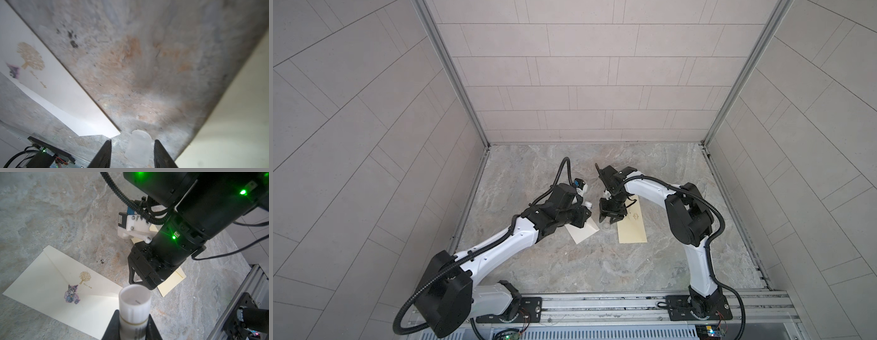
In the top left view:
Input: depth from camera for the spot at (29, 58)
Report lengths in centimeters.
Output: 9.8 centimeters from the camera.
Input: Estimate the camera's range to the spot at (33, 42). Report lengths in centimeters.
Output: 8.4 centimeters from the camera.
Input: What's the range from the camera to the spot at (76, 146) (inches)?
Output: About 9.1 inches.
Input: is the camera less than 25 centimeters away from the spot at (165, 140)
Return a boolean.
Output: true
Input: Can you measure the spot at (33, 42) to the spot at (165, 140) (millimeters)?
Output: approx 156 millimeters
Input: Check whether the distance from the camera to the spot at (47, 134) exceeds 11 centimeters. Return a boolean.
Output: true
